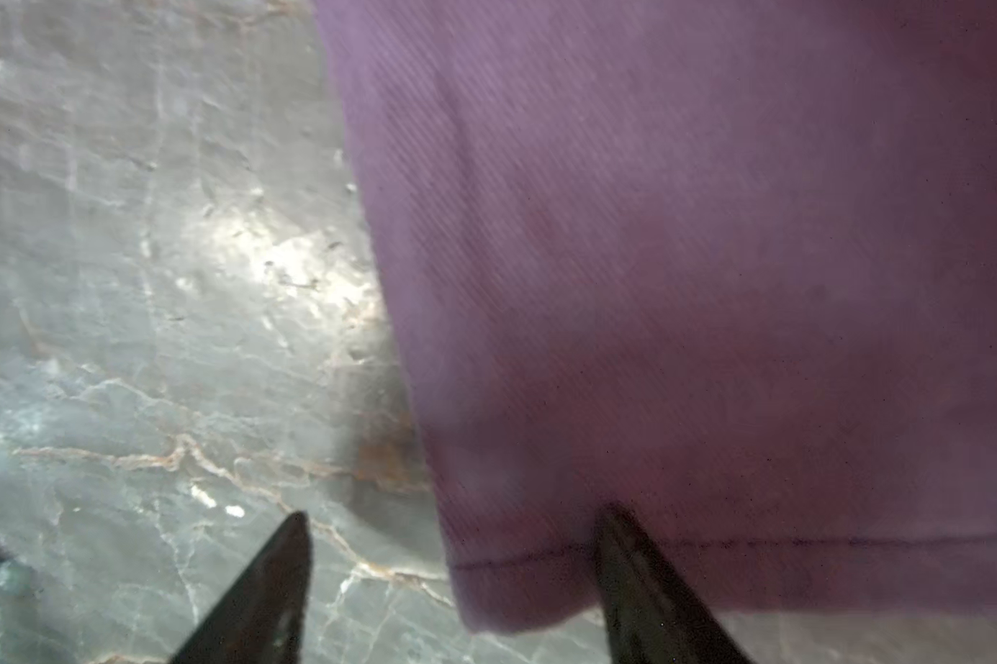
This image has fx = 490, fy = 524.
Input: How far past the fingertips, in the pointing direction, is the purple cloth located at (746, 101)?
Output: 1.4 centimetres.
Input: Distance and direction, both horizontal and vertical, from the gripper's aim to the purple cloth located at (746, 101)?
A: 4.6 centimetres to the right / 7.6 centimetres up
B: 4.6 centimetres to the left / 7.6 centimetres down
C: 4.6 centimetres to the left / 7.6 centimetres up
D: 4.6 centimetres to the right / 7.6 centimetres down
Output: A: 4.6 centimetres to the right / 7.6 centimetres up
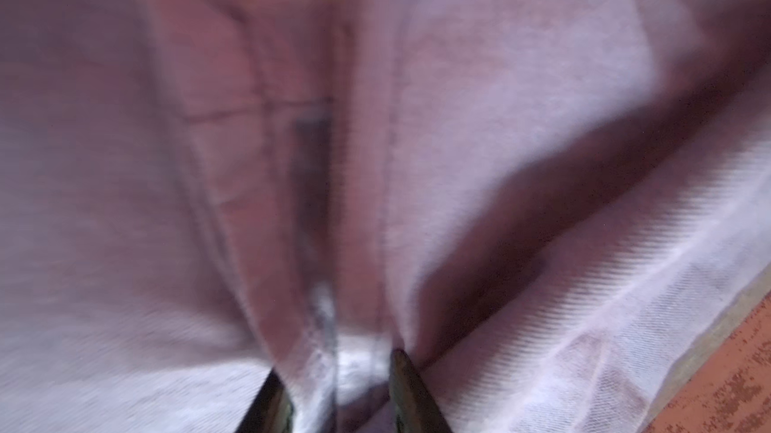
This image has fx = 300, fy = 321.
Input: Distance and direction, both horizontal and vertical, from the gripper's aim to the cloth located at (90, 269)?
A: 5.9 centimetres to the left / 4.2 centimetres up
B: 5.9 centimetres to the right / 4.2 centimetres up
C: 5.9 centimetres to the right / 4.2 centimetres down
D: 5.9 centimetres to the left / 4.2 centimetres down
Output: A: 5.9 centimetres to the left / 4.2 centimetres up
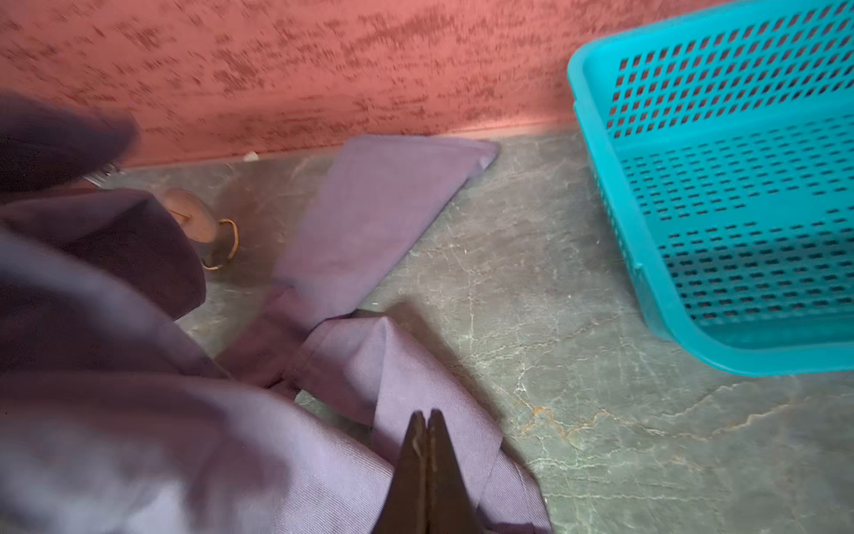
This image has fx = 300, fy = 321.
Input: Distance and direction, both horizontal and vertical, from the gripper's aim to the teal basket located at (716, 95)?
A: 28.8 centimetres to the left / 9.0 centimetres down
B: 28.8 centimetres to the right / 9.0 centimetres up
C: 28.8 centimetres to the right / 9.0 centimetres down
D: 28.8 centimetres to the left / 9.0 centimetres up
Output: B: 28.8 centimetres to the right / 9.0 centimetres up
